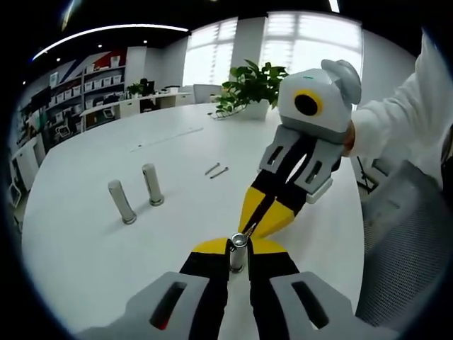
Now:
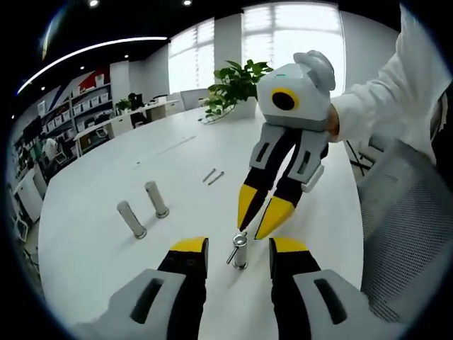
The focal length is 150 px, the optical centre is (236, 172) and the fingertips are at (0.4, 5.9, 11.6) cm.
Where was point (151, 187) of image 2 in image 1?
[148, 170]
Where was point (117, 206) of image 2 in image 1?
[108, 184]
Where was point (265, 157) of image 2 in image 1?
[277, 161]
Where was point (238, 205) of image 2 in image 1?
[243, 206]
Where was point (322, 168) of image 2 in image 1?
[330, 181]
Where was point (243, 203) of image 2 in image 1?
[248, 205]
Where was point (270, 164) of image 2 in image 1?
[281, 169]
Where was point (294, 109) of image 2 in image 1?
[315, 115]
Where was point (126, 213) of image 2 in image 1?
[117, 193]
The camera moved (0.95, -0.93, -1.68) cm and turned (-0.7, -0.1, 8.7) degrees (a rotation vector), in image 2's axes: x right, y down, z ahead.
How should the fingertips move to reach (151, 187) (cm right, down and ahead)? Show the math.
In image 1: (148, 170)
Lens distortion: too large to triangulate
Depth ≈ 19.9 cm
Right of the camera ≈ -12.9 cm
Down from the camera ≈ 2.3 cm
Offset = (right, down, depth) - fingertips = (-12.9, 2.3, 19.9) - (0.4, 5.9, 11.6) = (-13.3, -3.6, 8.3) cm
Between the fingers? no
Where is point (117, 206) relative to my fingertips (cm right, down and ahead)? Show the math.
In image 1: (108, 184)
Lens distortion: too large to triangulate
Depth ≈ 15.6 cm
Right of the camera ≈ -16.7 cm
Down from the camera ≈ 4.8 cm
Offset = (right, down, depth) - fingertips = (-16.7, 4.8, 15.6) - (0.4, 5.9, 11.6) = (-17.1, -1.1, 4.0) cm
Between the fingers? no
